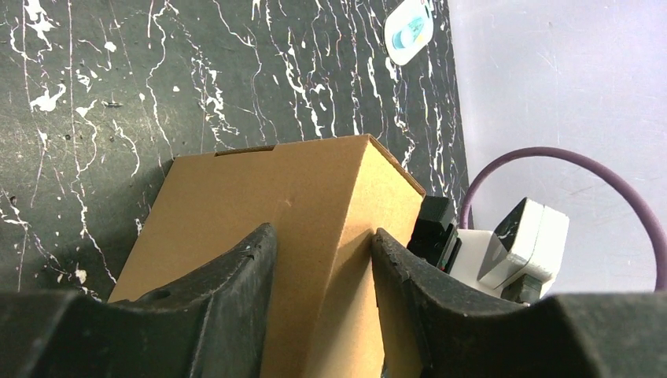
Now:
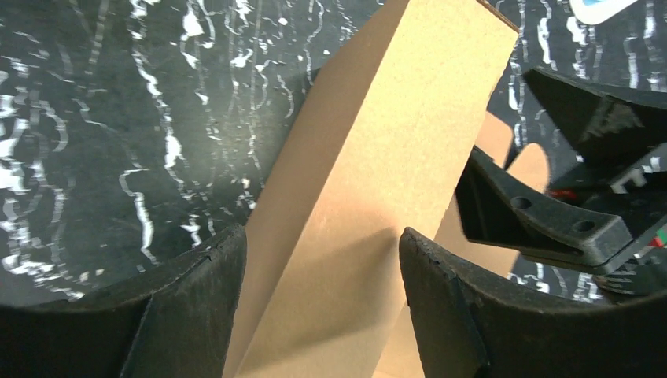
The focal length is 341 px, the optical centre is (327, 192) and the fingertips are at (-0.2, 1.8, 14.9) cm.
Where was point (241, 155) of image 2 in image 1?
[70, 236]
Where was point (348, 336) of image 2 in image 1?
out of view
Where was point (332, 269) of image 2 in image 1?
out of view
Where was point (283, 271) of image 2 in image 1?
out of view
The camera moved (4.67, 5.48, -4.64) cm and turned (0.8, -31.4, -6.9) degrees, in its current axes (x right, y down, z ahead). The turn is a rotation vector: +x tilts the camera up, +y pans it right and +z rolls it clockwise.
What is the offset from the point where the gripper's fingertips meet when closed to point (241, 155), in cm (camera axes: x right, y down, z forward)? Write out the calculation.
Match in image 1: (70, 236)
Lens distortion: small
Corrected for the turn = (70, 236) rotated by (-0.8, 31.4, 6.9) degrees = (290, 217)
Parallax in y = 217 - 155 = 62 px
Pixels from centre = 217 - 192 = 25 px
Depth = (focal length * move down - pixels from centre * move ahead) / parallax = (341 * 5.48 - 25 * (-4.64)) / 62 = (1868.68 - (-116)) / 62 = 1984.68 / 62 = 32.0 cm
Right of the camera = (x - centre x) * depth / focal length = (241 - 327) * 32.0 / 341 = -8.1 cm
Down from the camera = (y - centre y) * depth / focal length = (155 - 192) * 32.0 / 341 = -3.5 cm
From the fingertips = (right, down, depth) - fingertips = (-8.1, -3.5, 32.0) - (-0.2, 1.8, 14.9) = (-7.9, -5.3, 17.1) cm
If I closed now, would that point be between the fingertips? no
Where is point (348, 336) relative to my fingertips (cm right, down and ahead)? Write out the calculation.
Match in image 1: out of view, so can't triangulate
Estimated depth ~ 15.0 cm
Right of the camera = (x - centre x) * depth / focal length = (348 - 327) * 15.0 / 341 = 0.9 cm
Down from the camera = (y - centre y) * depth / focal length = (336 - 192) * 15.0 / 341 = 6.3 cm
From the fingertips = (right, down, depth) - fingertips = (0.9, 6.3, 15.0) - (-0.2, 1.8, 14.9) = (1.1, 4.5, 0.1) cm
If I closed now, would that point be between the fingertips? no
